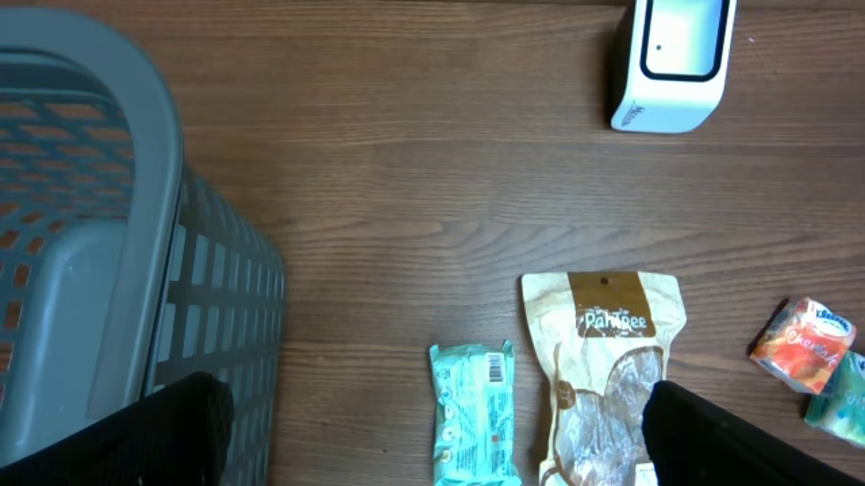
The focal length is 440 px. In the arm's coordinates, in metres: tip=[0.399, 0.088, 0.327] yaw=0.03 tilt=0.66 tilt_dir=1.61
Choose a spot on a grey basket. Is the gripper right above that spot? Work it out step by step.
Grey basket: pixel (142, 277)
Going straight down, the gripper lands at: (433, 350)
Offset right in the image: about -0.087 m
Offset up in the image: about 0.030 m
Image right, in the arm's axes = (cos(yaw), sin(yaw)) = (cos(0.03), sin(0.03)) = (1.000, 0.030)
Image up, in the arm's axes = (-sin(yaw), cos(yaw)) = (-0.030, 1.000)
Move = offset right * image right + offset up * image up = -0.087 * (1.000, 0.030) + 0.030 * (-0.030, 1.000) = (-0.088, 0.027) m
Goal = tip + move = (0.399, 0.088) + (-0.088, 0.027) = (0.311, 0.115) m
Distance to move = sqrt((-0.088)^2 + 0.027^2) = 0.092 m
Lined up (within 0.02 m)? 0.092 >= 0.02, so no
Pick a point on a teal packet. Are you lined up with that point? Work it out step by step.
Teal packet: pixel (473, 369)
Going straight down, the gripper lands at: (433, 350)
Offset right in the image: about 0.036 m
Offset up in the image: about -0.016 m
Image right, in the arm's axes = (cos(yaw), sin(yaw)) = (cos(0.03), sin(0.03)) = (1.000, 0.030)
Image up, in the arm's axes = (-sin(yaw), cos(yaw)) = (-0.030, 1.000)
Move = offset right * image right + offset up * image up = 0.036 * (1.000, 0.030) + (-0.016) * (-0.030, 1.000) = (0.036, -0.015) m
Goal = tip + move = (0.399, 0.088) + (0.036, -0.015) = (0.435, 0.073) m
Distance to move = sqrt(0.036^2 + (-0.015)^2) = 0.039 m
Lined up (within 0.02 m)? 0.039 >= 0.02, so no
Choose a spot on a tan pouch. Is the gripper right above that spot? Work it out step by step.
Tan pouch: pixel (604, 316)
Going straight down, the gripper lands at: (433, 350)
Offset right in the image: about 0.152 m
Offset up in the image: about 0.032 m
Image right, in the arm's axes = (cos(yaw), sin(yaw)) = (cos(0.03), sin(0.03)) = (1.000, 0.030)
Image up, in the arm's axes = (-sin(yaw), cos(yaw)) = (-0.030, 1.000)
Move = offset right * image right + offset up * image up = 0.152 * (1.000, 0.030) + 0.032 * (-0.030, 1.000) = (0.151, 0.037) m
Goal = tip + move = (0.399, 0.088) + (0.151, 0.037) = (0.550, 0.125) m
Distance to move = sqrt(0.151^2 + 0.037^2) = 0.155 m
Lined up (within 0.02 m)? 0.155 >= 0.02, so no
